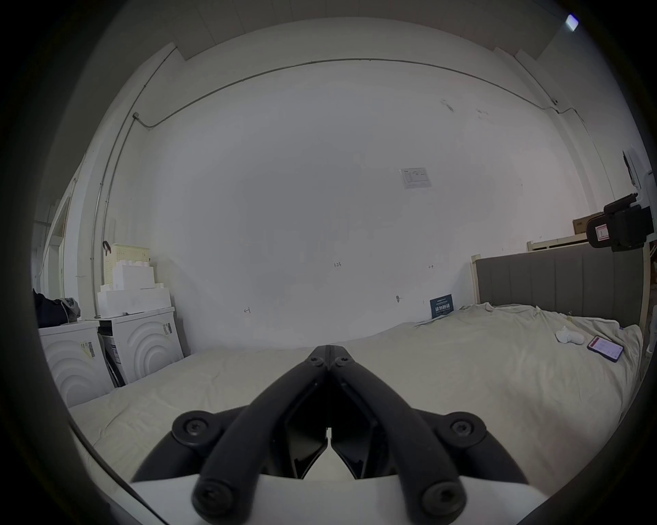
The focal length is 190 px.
In three-dimensional space, how far apart are the point at <427, 313> and the point at <430, 147>? I need it in m. No need to be exact. -> about 1.3 m
The point at <174, 218> — depth? I need it in m. No need to be exact. -> about 1.3 m
Give the depth of the point at <427, 313> relative to the camera. I need it in m. No need to be exact. -> about 1.1 m
please estimate depth for the point at <225, 155>
I need it in m. No need to be exact. -> about 1.3 m
How far does the point at <358, 178> sit from the point at <314, 255>? I need it in m. No need to be exact. -> about 0.6 m
